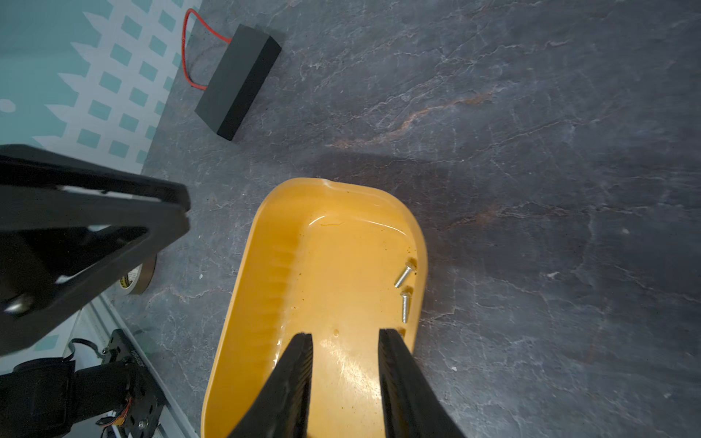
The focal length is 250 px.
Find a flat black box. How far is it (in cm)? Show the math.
Position in the image: (238, 81)
Edges: (210, 127), (263, 32)
Size in the image = √((263 - 210)² + (127 - 32)²) = 109 px
Actual size ≈ 16.1 cm
Distance from the camera = focal length · actual size / size in the image = 250 · 16.1 / 109 = 36.9 cm
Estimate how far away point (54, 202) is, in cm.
9.9
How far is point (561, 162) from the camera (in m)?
0.184
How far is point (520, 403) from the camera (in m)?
0.168
